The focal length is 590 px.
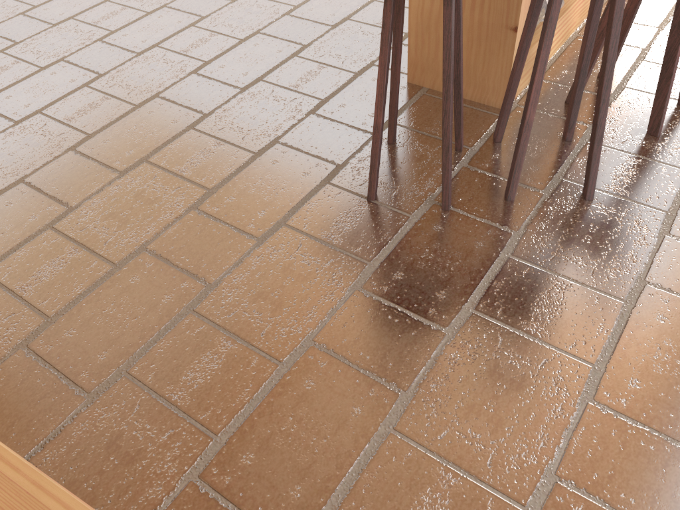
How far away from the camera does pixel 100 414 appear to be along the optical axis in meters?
1.80

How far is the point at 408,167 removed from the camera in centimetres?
254

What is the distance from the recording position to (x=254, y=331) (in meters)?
1.98

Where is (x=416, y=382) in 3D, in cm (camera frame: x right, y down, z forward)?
(23, 39, 180)

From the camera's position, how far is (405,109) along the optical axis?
9.37 feet

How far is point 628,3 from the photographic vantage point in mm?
2624

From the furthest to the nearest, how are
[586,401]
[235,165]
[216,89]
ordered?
[216,89], [235,165], [586,401]

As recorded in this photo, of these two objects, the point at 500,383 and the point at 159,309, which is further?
the point at 159,309

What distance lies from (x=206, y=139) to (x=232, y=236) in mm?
704

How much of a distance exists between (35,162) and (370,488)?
2175 millimetres

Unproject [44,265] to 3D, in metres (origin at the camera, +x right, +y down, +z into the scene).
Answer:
(-1.14, 0.04, 2.27)

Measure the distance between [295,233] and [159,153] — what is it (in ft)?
2.91

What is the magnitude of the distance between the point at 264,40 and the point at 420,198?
66.0 inches

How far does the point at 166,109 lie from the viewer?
3.00 meters

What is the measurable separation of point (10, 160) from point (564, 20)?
2831 millimetres

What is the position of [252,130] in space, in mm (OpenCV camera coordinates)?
(-418, -595, 2816)

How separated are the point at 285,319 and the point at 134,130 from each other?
1457mm

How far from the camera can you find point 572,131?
8.37 ft

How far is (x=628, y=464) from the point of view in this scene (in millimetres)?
1586

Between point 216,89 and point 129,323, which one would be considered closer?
point 129,323

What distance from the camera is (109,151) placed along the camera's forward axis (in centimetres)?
277

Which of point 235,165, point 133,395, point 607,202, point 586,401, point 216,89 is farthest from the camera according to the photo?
point 216,89

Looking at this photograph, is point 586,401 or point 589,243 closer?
point 586,401
